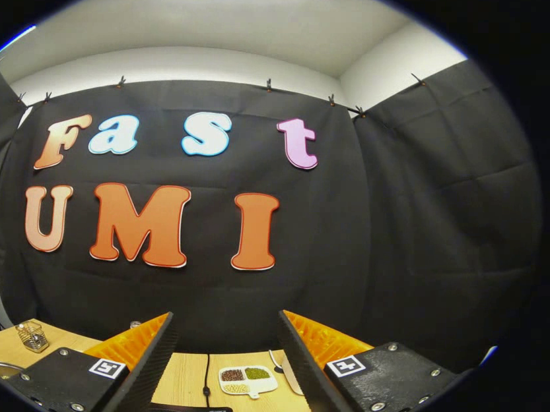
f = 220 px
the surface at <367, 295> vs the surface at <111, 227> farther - the surface at <367, 295>
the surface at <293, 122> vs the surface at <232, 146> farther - the surface at <293, 122>
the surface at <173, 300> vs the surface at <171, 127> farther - the surface at <171, 127>
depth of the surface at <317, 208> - 809 mm
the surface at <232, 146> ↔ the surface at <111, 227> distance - 547 mm
